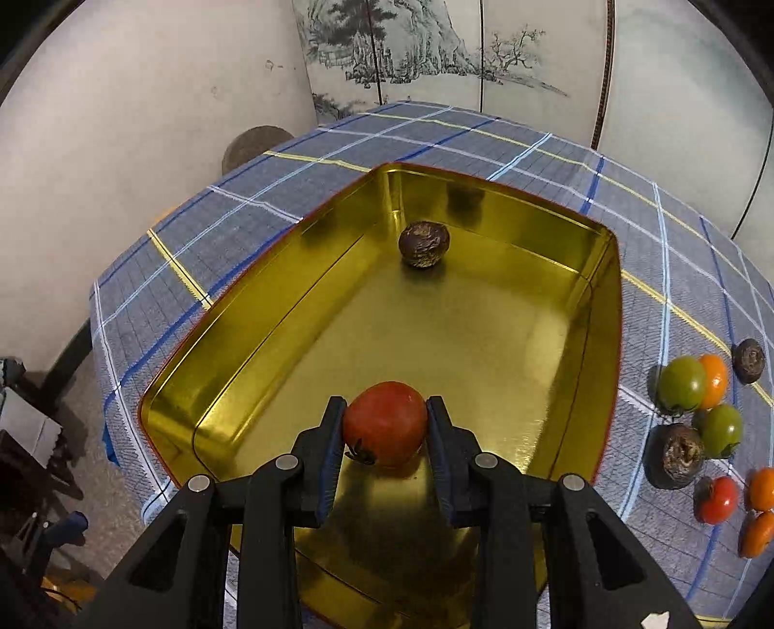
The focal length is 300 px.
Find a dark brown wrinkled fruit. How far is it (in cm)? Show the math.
Location: (424, 243)
Edges: (398, 245), (449, 245)
Size in pixels = 449 - 398 = 51 px
Physical size ≈ 3.4 cm
Distance from the camera = focal length · physical size / size in pixels = 300 · 3.4 / 51 = 20.0 cm
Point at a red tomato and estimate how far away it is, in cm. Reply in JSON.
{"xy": [385, 425], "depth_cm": 10.3}
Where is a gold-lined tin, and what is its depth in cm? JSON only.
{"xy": [600, 310], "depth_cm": 14.4}
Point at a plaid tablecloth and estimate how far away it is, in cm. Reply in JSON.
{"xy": [203, 271], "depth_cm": 23.0}
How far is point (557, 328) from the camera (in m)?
0.165
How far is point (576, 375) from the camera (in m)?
0.145
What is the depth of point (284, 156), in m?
0.371
